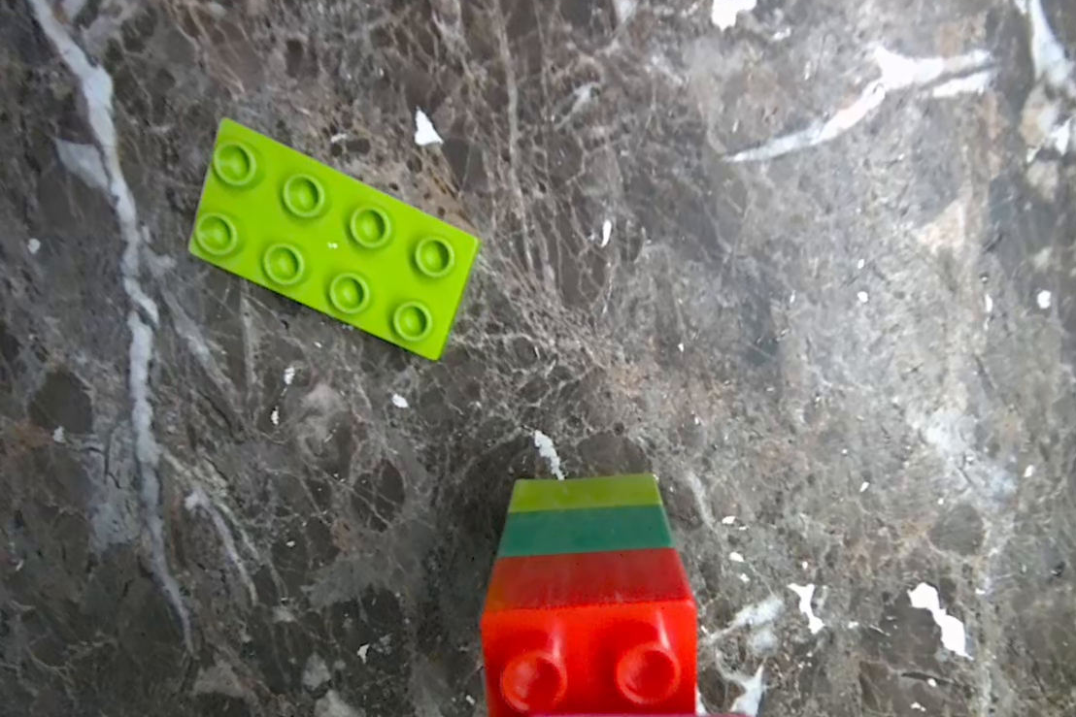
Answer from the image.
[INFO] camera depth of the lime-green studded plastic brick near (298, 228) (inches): 6.3
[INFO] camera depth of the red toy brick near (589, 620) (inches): 3.7
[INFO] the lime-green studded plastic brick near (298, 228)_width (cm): 3.1
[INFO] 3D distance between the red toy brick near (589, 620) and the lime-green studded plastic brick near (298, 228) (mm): 124
